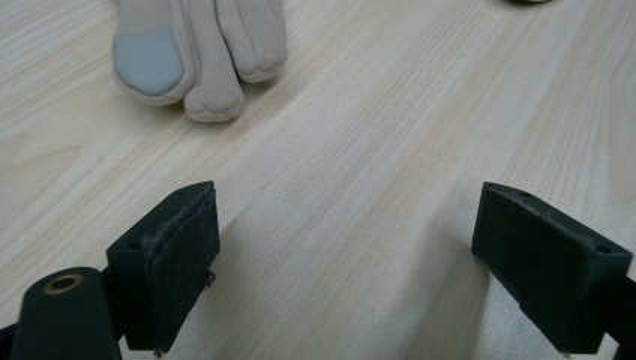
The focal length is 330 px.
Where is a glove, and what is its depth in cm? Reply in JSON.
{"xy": [188, 42], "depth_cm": 12.3}
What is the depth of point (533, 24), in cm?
15.4
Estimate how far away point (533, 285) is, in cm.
7.2
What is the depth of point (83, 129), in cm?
12.4
